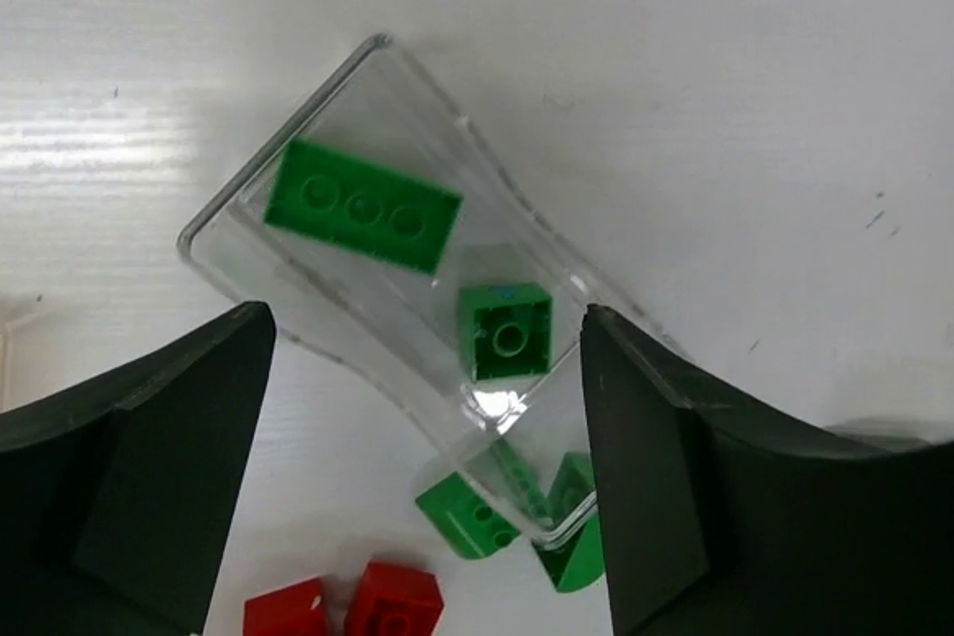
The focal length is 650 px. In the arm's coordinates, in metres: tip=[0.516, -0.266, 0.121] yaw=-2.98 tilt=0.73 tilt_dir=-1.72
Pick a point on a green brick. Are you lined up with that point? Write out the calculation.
Green brick: pixel (358, 205)
Going straight down, the gripper lands at: (362, 253)
Offset right in the picture ≈ -0.001 m
Offset up in the picture ≈ 0.017 m
Picture right, in the arm's axes = (cos(yaw), sin(yaw)) = (cos(-2.98), sin(-2.98)) = (-0.987, -0.161)
Picture up, in the arm's axes = (-sin(yaw), cos(yaw)) = (0.161, -0.987)
Move = offset right × picture right + offset up × picture up = -0.001 × (-0.987, -0.161) + 0.017 × (0.161, -0.987) = (0.004, -0.017) m
New position = tip + move = (0.516, -0.266) + (0.004, -0.017) = (0.520, -0.283) m
Length of the move = √(0.004² + (-0.017)²) = 0.017 m
Lined up (within 0.02 m)? 0.017 < 0.02, so yes
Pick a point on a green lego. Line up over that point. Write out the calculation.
Green lego: pixel (576, 563)
Going straight down, the gripper lands at: (362, 253)
Offset right in the picture ≈ 0.086 m
Offset up in the picture ≈ -0.133 m
Picture right, in the arm's axes = (cos(yaw), sin(yaw)) = (cos(-2.98), sin(-2.98)) = (-0.987, -0.161)
Picture up, in the arm's axes = (-sin(yaw), cos(yaw)) = (0.161, -0.987)
Move = offset right × picture right + offset up × picture up = 0.086 × (-0.987, -0.161) + (-0.133) × (0.161, -0.987) = (-0.106, 0.117) m
New position = tip + move = (0.516, -0.266) + (-0.106, 0.117) = (0.410, -0.149) m
Length of the move = √((-0.106)² + 0.117²) = 0.158 m
Lined up to begin with (within 0.02 m)? 0.158 ≥ 0.02, so no
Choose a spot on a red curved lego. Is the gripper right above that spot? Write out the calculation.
Red curved lego: pixel (397, 602)
Going straight down, the gripper lands at: (362, 253)
Offset right in the picture ≈ 0.013 m
Offset up in the picture ≈ -0.147 m
Picture right, in the arm's axes = (cos(yaw), sin(yaw)) = (cos(-2.98), sin(-2.98)) = (-0.987, -0.161)
Picture up, in the arm's axes = (-sin(yaw), cos(yaw)) = (0.161, -0.987)
Move = offset right × picture right + offset up × picture up = 0.013 × (-0.987, -0.161) + (-0.147) × (0.161, -0.987) = (-0.036, 0.143) m
New position = tip + move = (0.516, -0.266) + (-0.036, 0.143) = (0.480, -0.123) m
Length of the move = √((-0.036)² + 0.143²) = 0.147 m
Lined up (within 0.02 m)? 0.147 ≥ 0.02, so no
